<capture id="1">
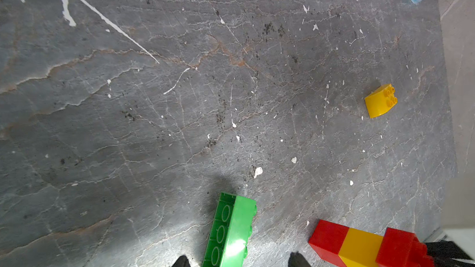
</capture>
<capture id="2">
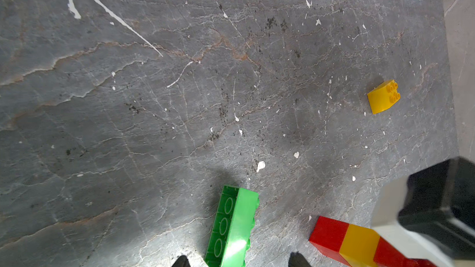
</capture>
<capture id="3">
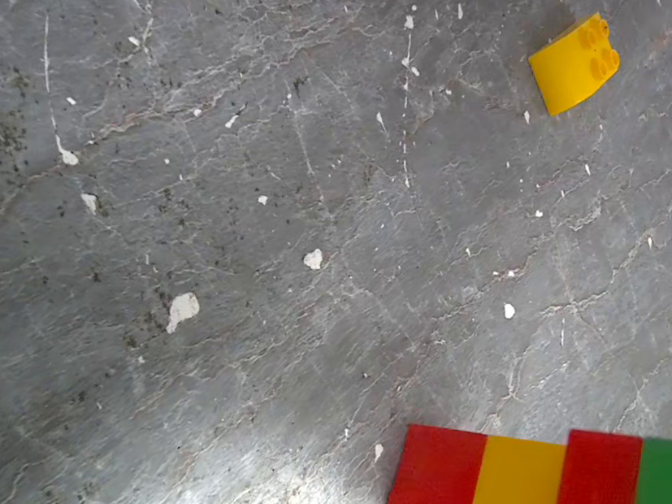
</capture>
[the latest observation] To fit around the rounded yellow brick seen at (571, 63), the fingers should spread 33 mm.
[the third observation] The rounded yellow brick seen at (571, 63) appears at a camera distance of 278 mm.
